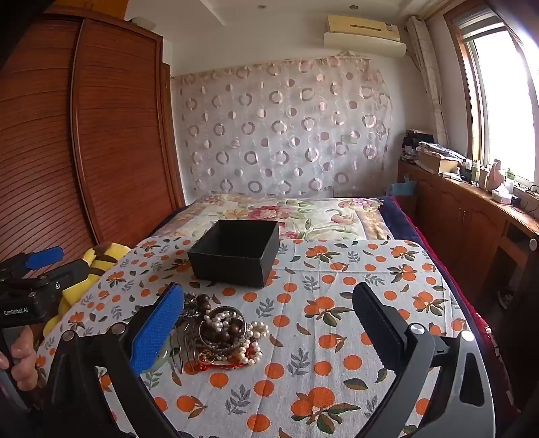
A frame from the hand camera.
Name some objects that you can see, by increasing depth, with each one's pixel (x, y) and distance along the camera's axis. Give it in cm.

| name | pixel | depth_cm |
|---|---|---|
| floral bedspread | [319, 373] | 17.5 |
| white pearl necklace | [250, 353] | 20.9 |
| black box | [239, 252] | 40.8 |
| floral bedspread | [326, 218] | 115.7 |

